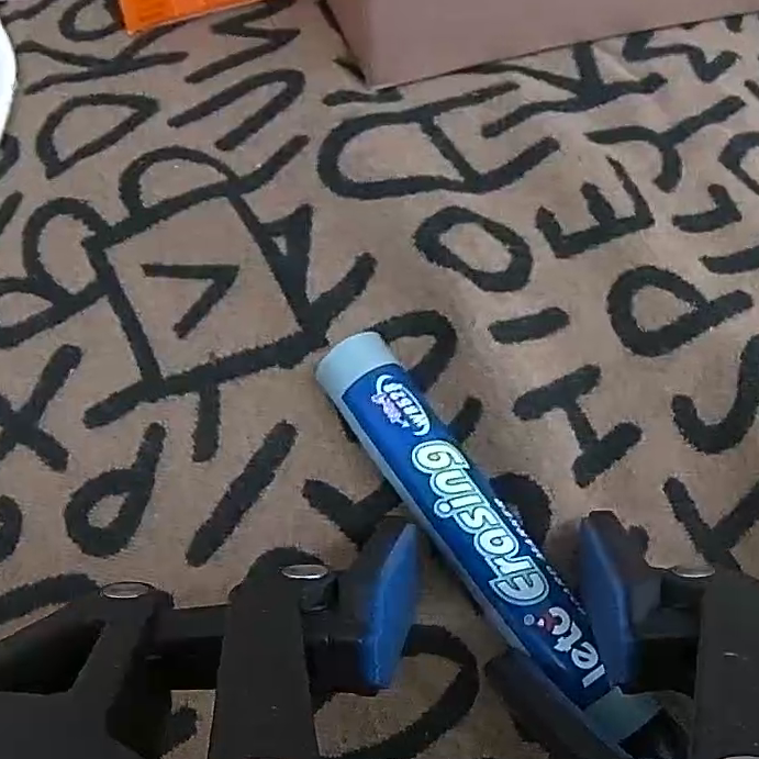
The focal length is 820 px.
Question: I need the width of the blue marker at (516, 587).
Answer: 1.5 cm

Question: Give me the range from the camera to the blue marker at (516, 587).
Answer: 14.1 cm

